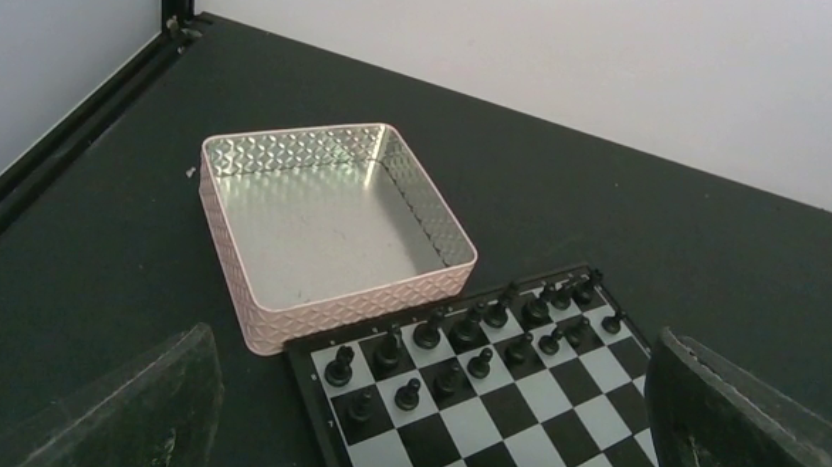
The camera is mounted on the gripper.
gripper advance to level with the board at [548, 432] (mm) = 186
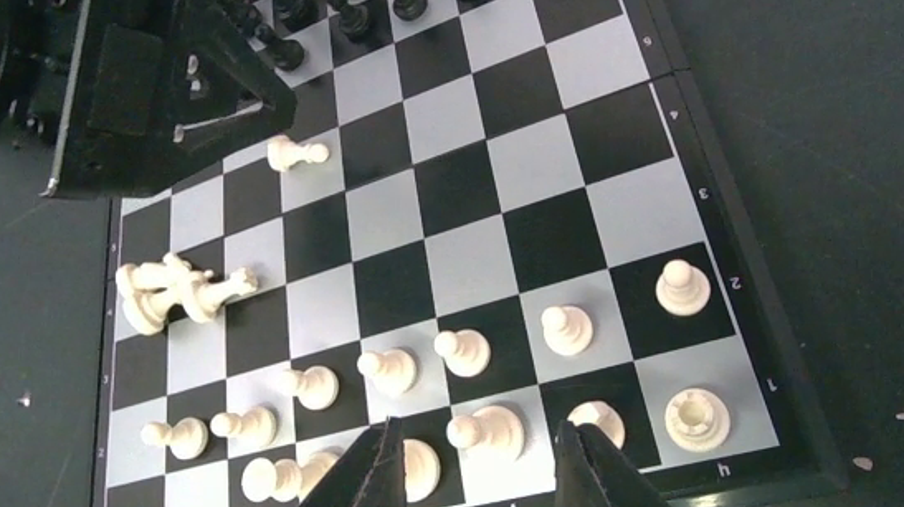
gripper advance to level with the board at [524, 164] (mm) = 157
